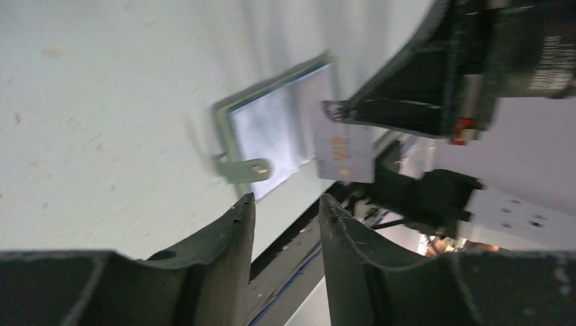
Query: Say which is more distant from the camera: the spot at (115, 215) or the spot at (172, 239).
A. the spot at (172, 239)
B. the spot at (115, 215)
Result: A.
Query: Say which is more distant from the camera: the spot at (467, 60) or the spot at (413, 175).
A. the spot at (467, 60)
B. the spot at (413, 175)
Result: B.
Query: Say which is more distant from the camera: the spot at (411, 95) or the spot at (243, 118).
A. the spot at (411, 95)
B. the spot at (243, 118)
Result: B.
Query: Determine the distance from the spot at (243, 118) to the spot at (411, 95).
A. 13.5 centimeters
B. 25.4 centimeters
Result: A.
